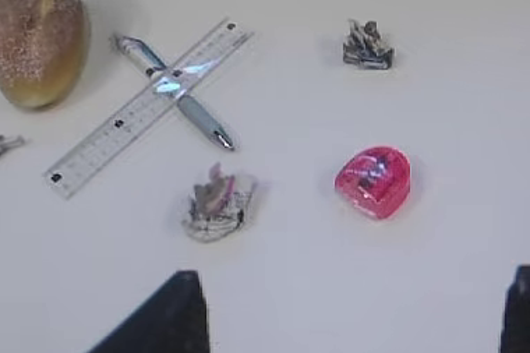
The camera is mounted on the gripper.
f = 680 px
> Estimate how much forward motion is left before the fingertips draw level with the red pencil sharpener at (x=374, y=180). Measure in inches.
around 9.3 in
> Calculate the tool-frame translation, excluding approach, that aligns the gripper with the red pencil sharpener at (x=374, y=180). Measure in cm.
right: 1.8 cm and down: 10.2 cm
